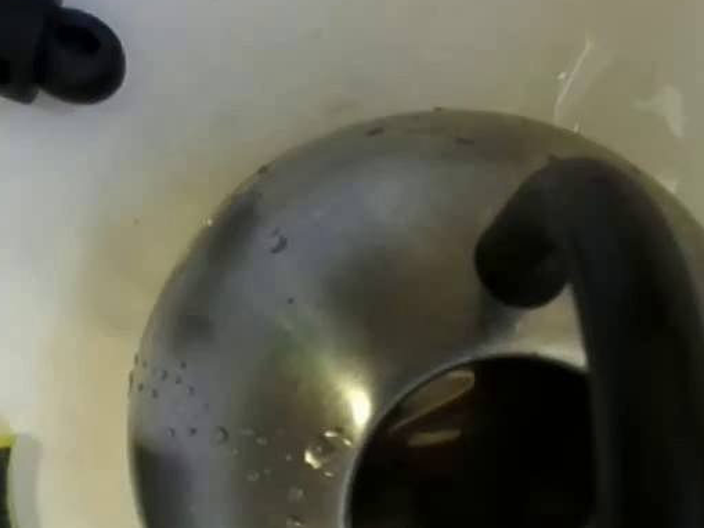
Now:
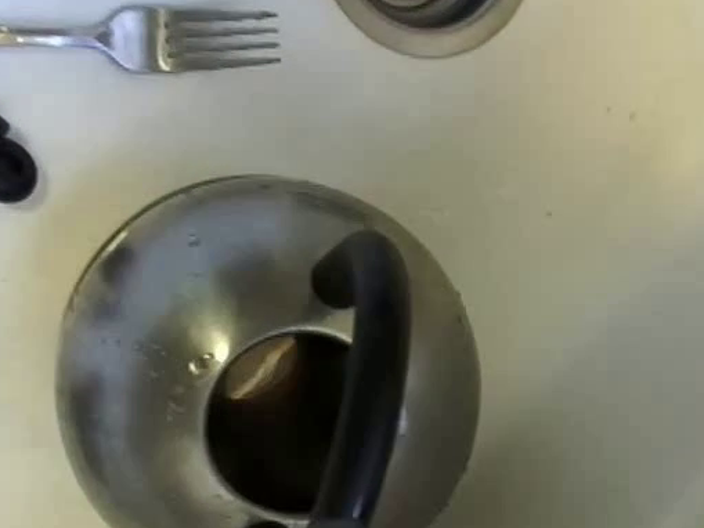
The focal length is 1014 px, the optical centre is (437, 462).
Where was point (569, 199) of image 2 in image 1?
out of view
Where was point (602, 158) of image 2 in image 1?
out of view
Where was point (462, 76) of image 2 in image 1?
out of view
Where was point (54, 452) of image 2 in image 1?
hidden
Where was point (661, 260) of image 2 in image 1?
out of view
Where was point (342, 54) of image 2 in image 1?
out of view
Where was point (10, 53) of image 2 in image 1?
out of view
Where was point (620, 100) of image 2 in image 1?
out of view
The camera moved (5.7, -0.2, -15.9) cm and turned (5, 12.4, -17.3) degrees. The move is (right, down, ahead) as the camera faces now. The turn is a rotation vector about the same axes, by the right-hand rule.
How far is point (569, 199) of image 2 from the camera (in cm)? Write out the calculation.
In image 1: out of view, so can't triangulate
Estimated depth ≈ 53.4 cm
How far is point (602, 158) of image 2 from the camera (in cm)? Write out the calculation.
In image 1: out of view, so can't triangulate
Estimated depth ≈ 53.3 cm
